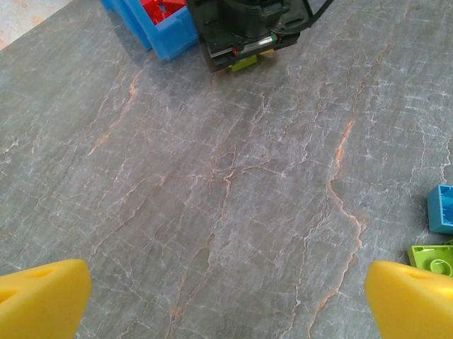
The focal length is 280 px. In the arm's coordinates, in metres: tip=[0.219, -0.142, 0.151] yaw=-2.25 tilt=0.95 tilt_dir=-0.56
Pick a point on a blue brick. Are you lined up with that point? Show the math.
Blue brick: pixel (443, 208)
Going straight down, the gripper lands at: (259, 297)
Error right in the picture: about 0.140 m
Error up in the picture: about 0.057 m
Picture right, in the arm's axes = (cos(yaw), sin(yaw)) = (cos(-2.25), sin(-2.25)) = (-0.628, -0.778)
Picture up, in the arm's axes = (-sin(yaw), cos(yaw)) = (0.778, -0.628)
Move = error right * picture right + error up * picture up = 0.140 * (-0.628, -0.778) + 0.057 * (0.778, -0.628) = (-0.044, -0.145) m
New position = tip + move = (0.219, -0.142) + (-0.044, -0.145) = (0.175, -0.287) m
Distance to move = sqrt((-0.044)^2 + (-0.145)^2) = 0.152 m
Lined up (within 0.02 m)? 0.152 >= 0.02, so no
